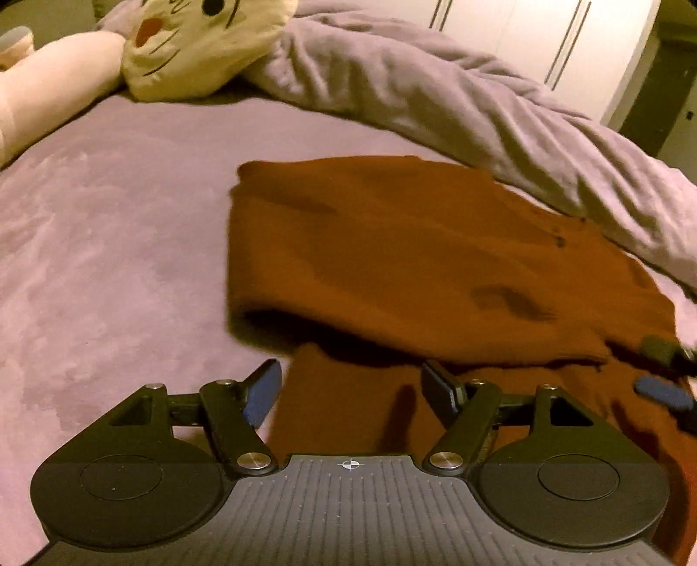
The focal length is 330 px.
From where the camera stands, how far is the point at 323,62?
1.296 ft

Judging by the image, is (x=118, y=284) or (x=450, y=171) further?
(x=450, y=171)

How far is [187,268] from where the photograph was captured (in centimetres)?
20.1

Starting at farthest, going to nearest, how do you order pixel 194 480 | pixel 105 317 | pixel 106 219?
pixel 106 219
pixel 105 317
pixel 194 480

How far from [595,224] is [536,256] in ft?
0.779

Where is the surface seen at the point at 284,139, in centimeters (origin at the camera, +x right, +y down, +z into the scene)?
(-7.6, -17.2, 34.9)

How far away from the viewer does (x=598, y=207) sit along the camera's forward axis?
386mm

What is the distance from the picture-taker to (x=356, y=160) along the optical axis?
0.314 m

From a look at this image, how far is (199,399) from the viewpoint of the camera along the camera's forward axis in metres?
0.088

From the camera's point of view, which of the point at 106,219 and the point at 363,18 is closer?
the point at 106,219

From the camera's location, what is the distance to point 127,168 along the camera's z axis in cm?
25.8

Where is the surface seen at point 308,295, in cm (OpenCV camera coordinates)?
(-2.1, 0.5, 16.9)

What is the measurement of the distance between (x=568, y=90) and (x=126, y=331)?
2410 millimetres

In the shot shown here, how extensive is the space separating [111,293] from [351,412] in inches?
6.60

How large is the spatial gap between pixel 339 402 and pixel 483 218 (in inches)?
9.77

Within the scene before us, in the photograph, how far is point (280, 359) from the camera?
177 mm

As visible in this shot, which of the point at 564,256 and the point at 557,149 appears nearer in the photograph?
the point at 564,256

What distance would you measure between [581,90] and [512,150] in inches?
77.31

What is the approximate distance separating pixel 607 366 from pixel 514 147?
320mm

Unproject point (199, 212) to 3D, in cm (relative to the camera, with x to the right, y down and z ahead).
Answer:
(-12.2, -6.0, 23.9)

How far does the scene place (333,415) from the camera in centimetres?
14.5

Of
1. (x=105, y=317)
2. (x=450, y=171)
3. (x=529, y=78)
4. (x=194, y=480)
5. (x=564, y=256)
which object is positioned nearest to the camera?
(x=194, y=480)

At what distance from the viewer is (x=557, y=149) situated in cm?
38.1
